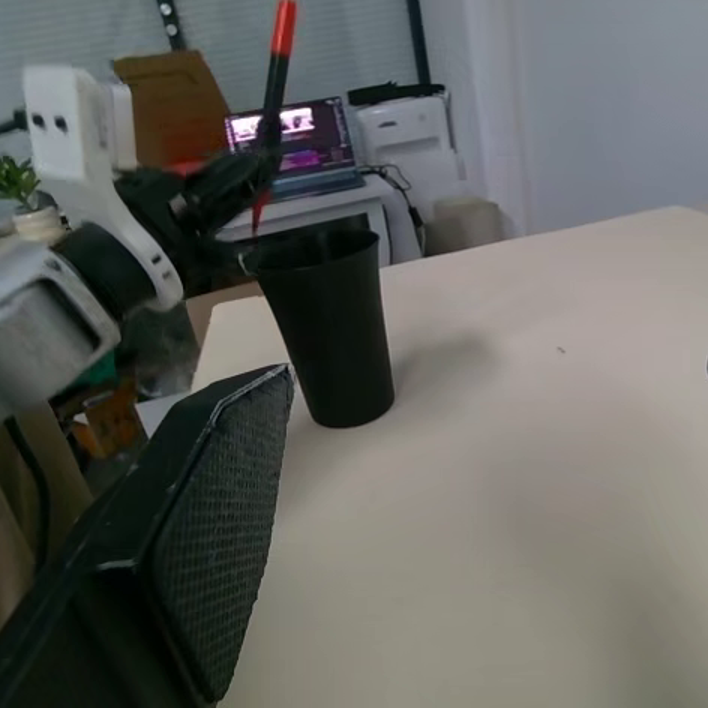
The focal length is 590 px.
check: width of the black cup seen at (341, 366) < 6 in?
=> yes
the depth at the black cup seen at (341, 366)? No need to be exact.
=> 14 in
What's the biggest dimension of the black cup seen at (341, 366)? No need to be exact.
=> 5 in
